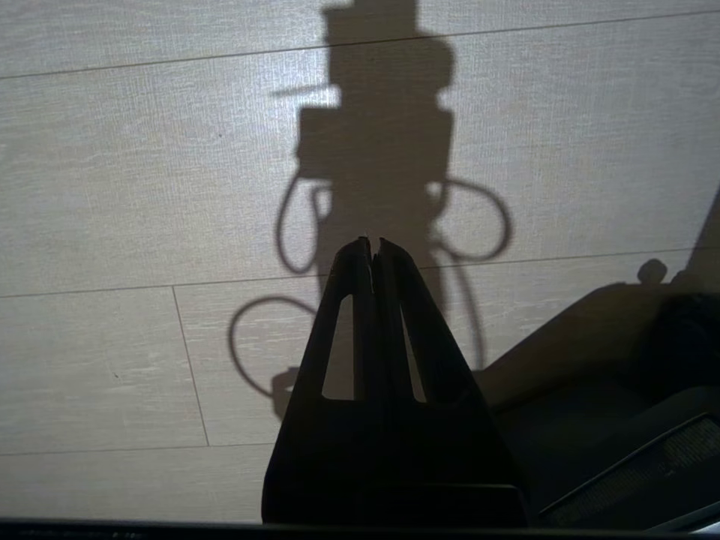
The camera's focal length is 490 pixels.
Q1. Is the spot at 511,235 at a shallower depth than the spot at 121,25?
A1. no

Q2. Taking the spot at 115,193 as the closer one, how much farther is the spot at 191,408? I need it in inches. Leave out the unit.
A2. 3.3

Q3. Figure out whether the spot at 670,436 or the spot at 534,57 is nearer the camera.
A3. spot at 670,436

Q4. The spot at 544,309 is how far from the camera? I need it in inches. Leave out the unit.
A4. 18.8

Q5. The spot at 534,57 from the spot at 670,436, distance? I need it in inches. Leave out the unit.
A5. 11.4

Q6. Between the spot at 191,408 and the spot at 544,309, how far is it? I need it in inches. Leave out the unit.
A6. 14.6

